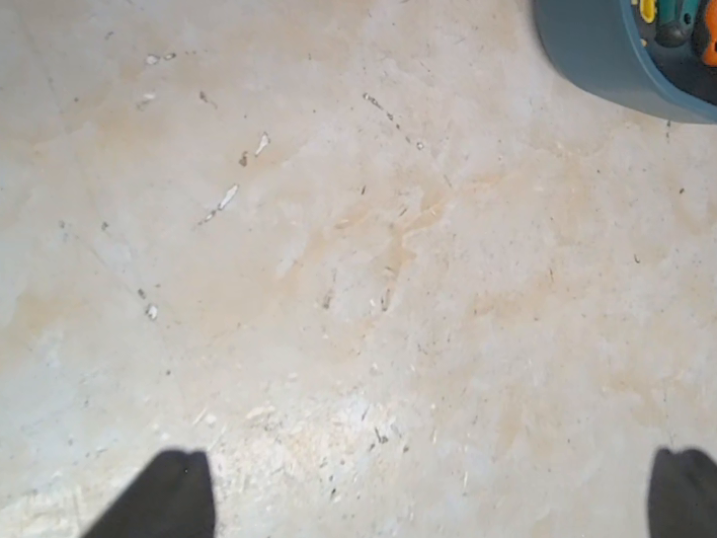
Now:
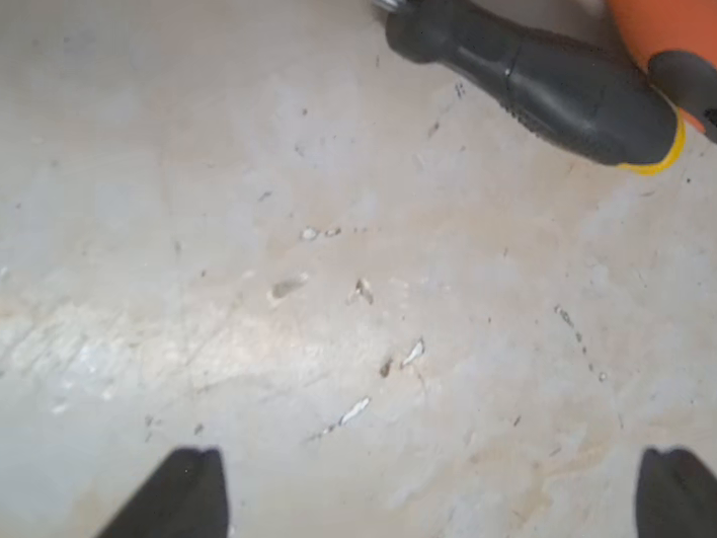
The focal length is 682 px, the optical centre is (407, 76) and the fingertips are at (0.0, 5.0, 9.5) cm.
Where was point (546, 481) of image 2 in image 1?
[404, 238]
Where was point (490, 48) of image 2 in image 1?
out of view
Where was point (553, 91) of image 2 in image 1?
out of view
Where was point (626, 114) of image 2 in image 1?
out of view
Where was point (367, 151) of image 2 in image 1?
out of view
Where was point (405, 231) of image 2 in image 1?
[226, 49]
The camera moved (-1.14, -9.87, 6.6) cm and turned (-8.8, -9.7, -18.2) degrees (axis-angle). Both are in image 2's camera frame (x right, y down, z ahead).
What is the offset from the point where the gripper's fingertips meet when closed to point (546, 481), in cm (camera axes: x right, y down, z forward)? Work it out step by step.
In image 1: (404, 238)
Lens distortion: small
Corrected for the turn = (404, 238) rotated by (8.8, 9.7, 18.2) degrees = (484, 142)
Shift in y = 142 - 481 = -339 px
Pixels from centre = 142 - 76 = 66 px
Depth = (focal length * move down - pixels from centre * move ahead) / shift = (682 * (-9.87) - 66 * 6.6) / (-339) = (-6731.34 - 435.6) / (-339) = -7166.94 / (-339) = 21.1 cm
Right of the camera ~ 4.3 cm
Down from the camera ~ 11.6 cm
From the fingertips = (right, down, depth) - fingertips = (4.3, 11.6, 21.1) - (0.0, 5.0, 9.5) = (4.3, 6.6, 11.6) cm
Between the fingers? no
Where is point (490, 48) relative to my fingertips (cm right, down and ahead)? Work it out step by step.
In image 1: out of view, so can't triangulate
Depth by eye ~ 15.9 cm
Right of the camera = (x - centre x) * depth / focal length = (490 - 407) * 15.9 / 682 = 1.9 cm
Down from the camera = (y - centre y) * depth / focal length = (48 - 76) * 15.9 / 682 = -0.7 cm
From the fingertips = (right, down, depth) - fingertips = (1.9, -0.7, 15.9) - (0.0, 5.0, 9.5) = (1.9, -5.7, 6.4) cm
Between the fingers? no
